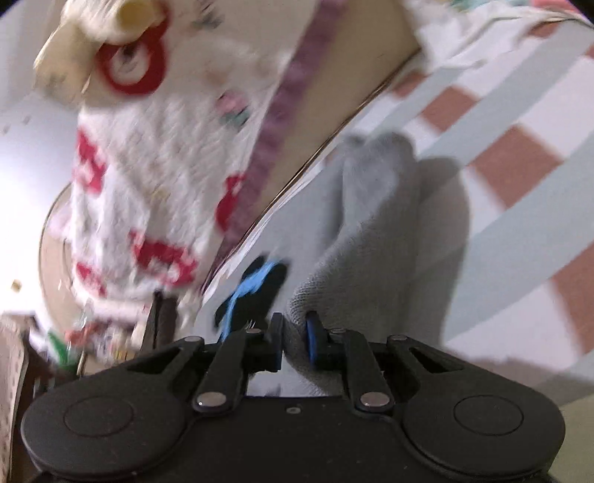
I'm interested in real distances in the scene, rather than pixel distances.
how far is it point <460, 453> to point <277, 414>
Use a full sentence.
The segment joining point <460, 453> and point <277, 414> has a length of 3.9 centimeters.
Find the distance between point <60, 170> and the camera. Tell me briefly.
Point <60, 170> sits 62.2 centimeters from the camera.
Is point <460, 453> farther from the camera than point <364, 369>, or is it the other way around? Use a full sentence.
Between point <460, 453> and point <364, 369>, the one lying at greater depth is point <364, 369>.
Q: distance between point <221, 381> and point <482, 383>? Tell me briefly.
Point <221, 381> and point <482, 383> are 6.7 centimeters apart.
